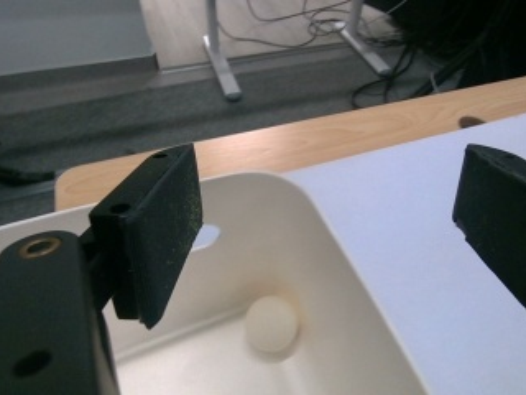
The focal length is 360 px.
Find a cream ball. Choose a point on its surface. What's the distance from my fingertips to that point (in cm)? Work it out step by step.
Where the fingertips would meet: at (321, 182), depth ≈ 10.8 cm
Cream ball: at (272, 325), depth ≈ 28.5 cm
Forward = object depth - fingertip depth = 28.5 - 10.8 = 17.7 cm
Right of the fingertips ≈ -3.1 cm
Down from the fingertips ≈ 10.6 cm
Total distance = √(forward² + right² + down²) = √(17.7² + (-3.1)² + 10.6²) = 20.9 cm
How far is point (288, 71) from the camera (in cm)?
180.0
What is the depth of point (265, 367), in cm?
27.0
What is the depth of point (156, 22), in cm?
198.5
